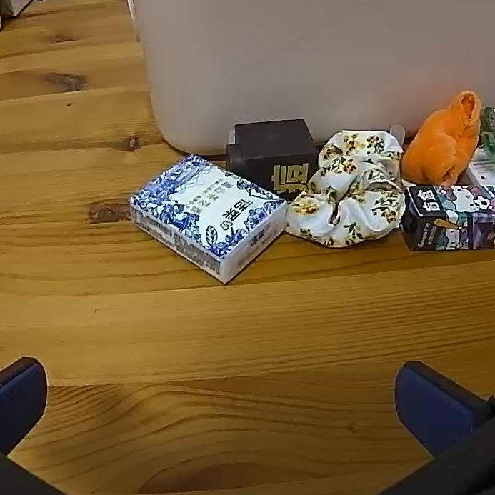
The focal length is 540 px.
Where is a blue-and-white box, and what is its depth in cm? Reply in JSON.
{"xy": [220, 219], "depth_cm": 24.6}
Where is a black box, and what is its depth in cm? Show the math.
Position in the image: (276, 155)
Edge pixels: (234, 129), (316, 170)
Size in the image = √((316 - 234)² + (170 - 129)²) = 92 px
Physical size ≈ 4.8 cm
Depth = focal length · physical size / size in the image = 540 · 4.8 / 92 = 28.2 cm
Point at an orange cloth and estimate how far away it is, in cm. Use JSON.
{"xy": [442, 148], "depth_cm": 26.9}
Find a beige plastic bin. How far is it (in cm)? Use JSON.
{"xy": [335, 16], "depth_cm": 24.1}
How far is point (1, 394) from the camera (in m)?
0.113
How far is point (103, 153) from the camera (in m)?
0.321
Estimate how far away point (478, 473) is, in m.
0.069
